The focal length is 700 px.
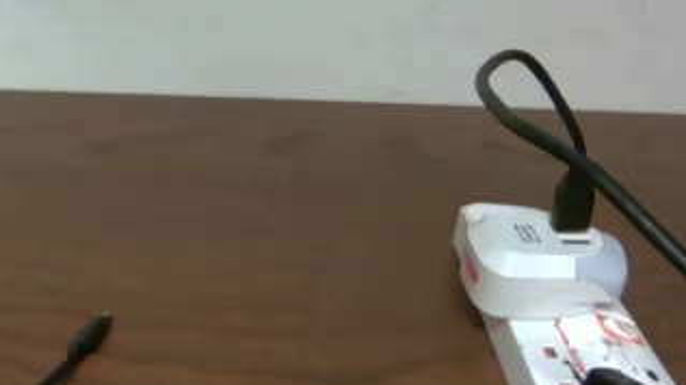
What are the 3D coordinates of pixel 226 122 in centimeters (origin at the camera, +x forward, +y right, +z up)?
(55.9, -9.4, 5.7)

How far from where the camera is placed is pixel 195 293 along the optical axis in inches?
14.73

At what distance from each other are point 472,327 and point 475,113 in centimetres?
26.9

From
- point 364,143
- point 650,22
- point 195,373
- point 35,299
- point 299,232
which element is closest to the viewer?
point 195,373

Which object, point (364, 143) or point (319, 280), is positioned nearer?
point (319, 280)

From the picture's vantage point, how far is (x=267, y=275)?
393 mm

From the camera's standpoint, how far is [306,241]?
42.6 centimetres

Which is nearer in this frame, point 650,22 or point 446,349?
point 446,349

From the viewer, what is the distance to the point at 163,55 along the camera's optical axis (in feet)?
1.878

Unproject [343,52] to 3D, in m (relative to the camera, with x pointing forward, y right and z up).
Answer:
(0.582, -0.002, 0.113)

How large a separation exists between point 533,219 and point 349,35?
276 mm

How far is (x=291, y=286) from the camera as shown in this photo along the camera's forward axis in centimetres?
38.8

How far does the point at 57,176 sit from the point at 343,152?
208 mm

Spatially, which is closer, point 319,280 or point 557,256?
point 557,256

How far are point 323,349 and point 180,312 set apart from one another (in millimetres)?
76

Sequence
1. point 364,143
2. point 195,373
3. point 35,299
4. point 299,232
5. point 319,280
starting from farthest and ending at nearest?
point 364,143 → point 299,232 → point 319,280 → point 35,299 → point 195,373

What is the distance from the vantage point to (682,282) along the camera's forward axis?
426mm

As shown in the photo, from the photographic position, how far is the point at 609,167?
536 millimetres

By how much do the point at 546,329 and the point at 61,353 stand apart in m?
0.224

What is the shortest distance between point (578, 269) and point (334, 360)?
0.115m

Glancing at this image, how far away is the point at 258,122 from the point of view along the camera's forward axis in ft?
1.847

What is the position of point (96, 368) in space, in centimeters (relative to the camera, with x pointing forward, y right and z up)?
(31.9, -11.7, -8.4)

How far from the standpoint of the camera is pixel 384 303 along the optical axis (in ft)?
1.255
